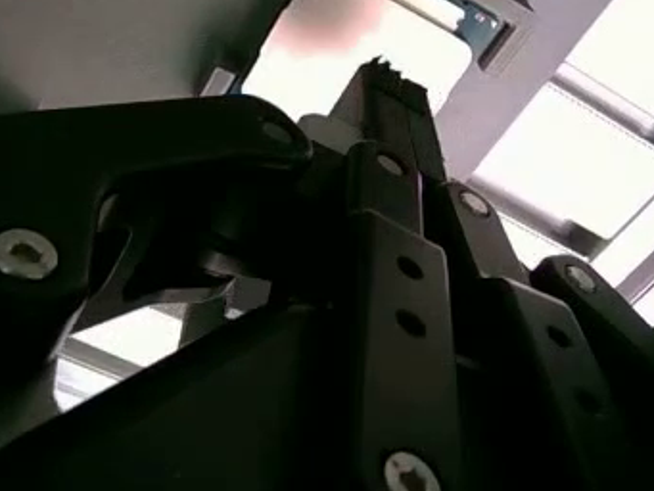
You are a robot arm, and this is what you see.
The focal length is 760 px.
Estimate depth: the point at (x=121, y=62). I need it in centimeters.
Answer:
18.3 centimeters
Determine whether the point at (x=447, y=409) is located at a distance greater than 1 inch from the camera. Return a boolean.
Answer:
true
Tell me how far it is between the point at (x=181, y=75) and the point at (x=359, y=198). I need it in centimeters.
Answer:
9.3 centimeters
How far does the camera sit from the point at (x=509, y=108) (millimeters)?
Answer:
191 millimeters
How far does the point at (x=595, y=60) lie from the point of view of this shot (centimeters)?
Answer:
19.3 centimeters
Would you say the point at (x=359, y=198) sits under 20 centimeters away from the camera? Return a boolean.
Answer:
true
